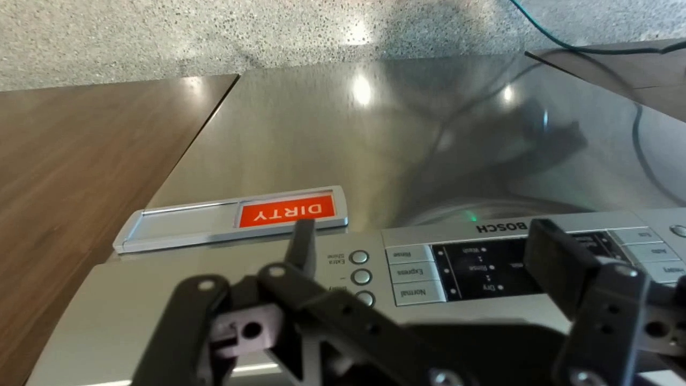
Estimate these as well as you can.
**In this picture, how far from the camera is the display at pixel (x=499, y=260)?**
approximately 24.9 cm

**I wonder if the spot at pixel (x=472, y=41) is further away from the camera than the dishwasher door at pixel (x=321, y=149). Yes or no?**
yes

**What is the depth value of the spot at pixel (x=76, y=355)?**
approximately 22.2 cm

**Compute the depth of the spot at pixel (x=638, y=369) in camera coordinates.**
approximately 20.5 cm

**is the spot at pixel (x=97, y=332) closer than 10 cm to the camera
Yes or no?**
no

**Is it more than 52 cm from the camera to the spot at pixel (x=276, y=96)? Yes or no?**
yes

